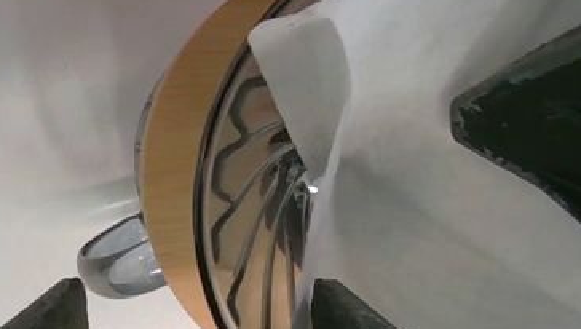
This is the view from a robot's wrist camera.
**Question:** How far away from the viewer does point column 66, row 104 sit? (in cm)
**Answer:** 27 centimeters

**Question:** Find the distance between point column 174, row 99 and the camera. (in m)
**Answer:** 0.18 meters

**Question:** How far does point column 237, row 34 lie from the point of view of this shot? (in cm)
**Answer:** 18 centimeters

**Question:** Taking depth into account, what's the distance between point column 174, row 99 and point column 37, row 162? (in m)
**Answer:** 0.12 meters

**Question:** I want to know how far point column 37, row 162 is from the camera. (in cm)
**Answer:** 27 centimeters

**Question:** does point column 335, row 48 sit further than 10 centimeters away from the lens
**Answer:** Yes

